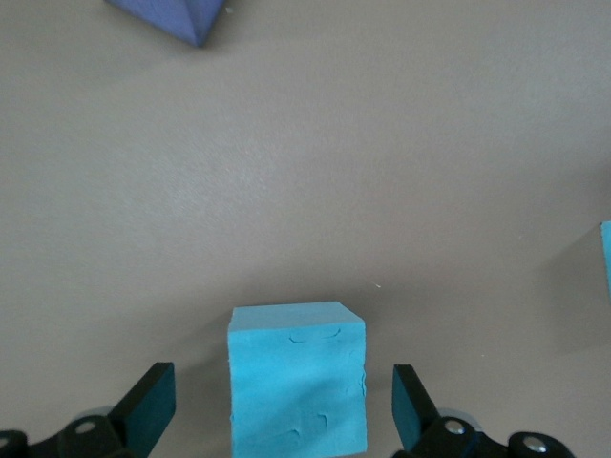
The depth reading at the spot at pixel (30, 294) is 19.6 cm.
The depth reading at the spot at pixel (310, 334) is 15.6 cm.
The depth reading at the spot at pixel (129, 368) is 20.3 cm.
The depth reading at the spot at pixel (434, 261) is 23.1 cm.
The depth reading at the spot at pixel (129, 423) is 11.4 cm.
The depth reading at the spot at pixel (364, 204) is 22.5 cm.
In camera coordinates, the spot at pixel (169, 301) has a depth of 20.7 cm.
